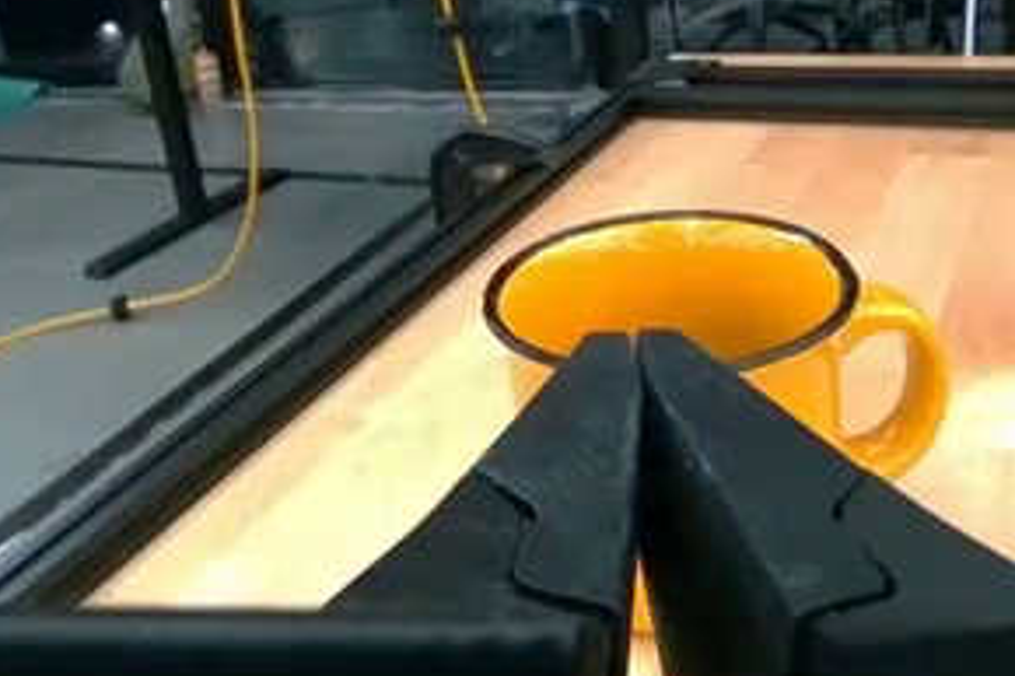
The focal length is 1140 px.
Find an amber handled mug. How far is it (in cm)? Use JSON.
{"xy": [736, 281], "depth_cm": 37.9}
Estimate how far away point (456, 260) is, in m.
0.600
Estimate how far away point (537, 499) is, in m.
0.073
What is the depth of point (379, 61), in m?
3.853
